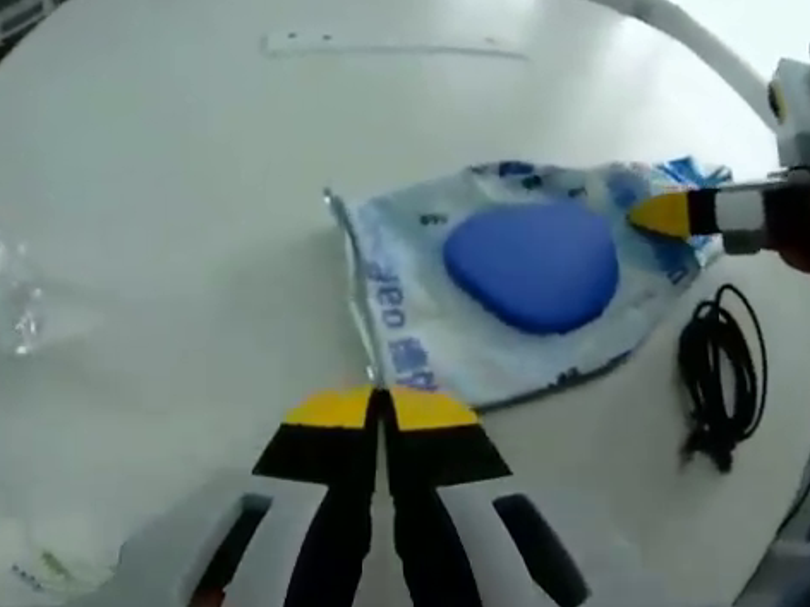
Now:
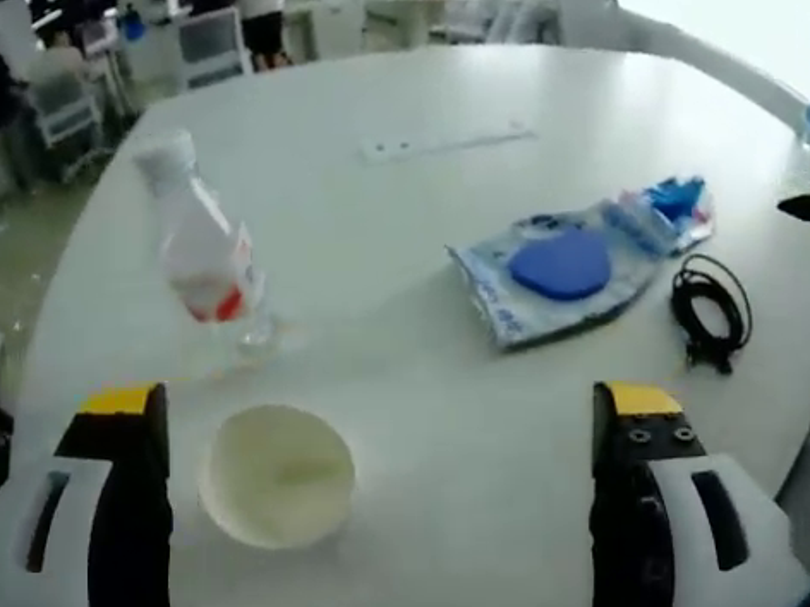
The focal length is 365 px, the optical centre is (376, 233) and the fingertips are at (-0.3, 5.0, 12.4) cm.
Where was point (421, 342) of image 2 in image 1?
[260, 358]
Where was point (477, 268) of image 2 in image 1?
[380, 243]
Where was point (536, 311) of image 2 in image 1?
[474, 350]
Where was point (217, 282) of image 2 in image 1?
out of view
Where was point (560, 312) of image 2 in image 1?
[519, 357]
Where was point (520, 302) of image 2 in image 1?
[448, 327]
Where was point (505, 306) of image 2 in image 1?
[415, 331]
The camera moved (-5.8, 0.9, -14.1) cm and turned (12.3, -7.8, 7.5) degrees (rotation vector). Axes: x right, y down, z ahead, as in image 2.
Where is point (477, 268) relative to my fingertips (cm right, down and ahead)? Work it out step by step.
In image 1: (380, 243)
Lens distortion: small
Corrected for the turn = (380, 243) rotated by (-12.3, 7.8, -7.5) degrees = (438, 320)
Parallax in y = 320 - 268 = 52 px
Pixels from centre = 320 - 233 = 87 px
Depth = (focal length * move down - pixels from centre * move ahead) / parallax = (365 * 0.9 - 87 * (-14.1)) / 52 = (328.5 - (-1226.7)) / 52 = 1555.2 / 52 = 29.9 cm
Right of the camera ~ 8.6 cm
Down from the camera ~ 2.9 cm
Offset = (right, down, depth) - fingertips = (8.6, 2.9, 29.9) - (-0.3, 5.0, 12.4) = (8.9, -2.1, 17.5) cm
Between the fingers? no
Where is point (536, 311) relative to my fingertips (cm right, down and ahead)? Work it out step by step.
In image 1: (474, 350)
Lens distortion: small
Corrected for the turn = (474, 350) rotated by (-12.3, 7.8, -7.5) degrees = (565, 433)
Parallax in y = 433 - 311 = 122 px
Pixels from centre = 433 - 233 = 200 px
Depth = (focal length * move down - pixels from centre * move ahead) / parallax = (365 * 0.9 - 200 * (-14.1)) / 122 = (328.5 - (-2820)) / 122 = 3148.5 / 122 = 25.8 cm
Right of the camera ~ 12.4 cm
Down from the camera ~ 6.0 cm
Offset = (right, down, depth) - fingertips = (12.4, 6.0, 25.8) - (-0.3, 5.0, 12.4) = (12.7, 1.0, 13.4) cm
Between the fingers? no
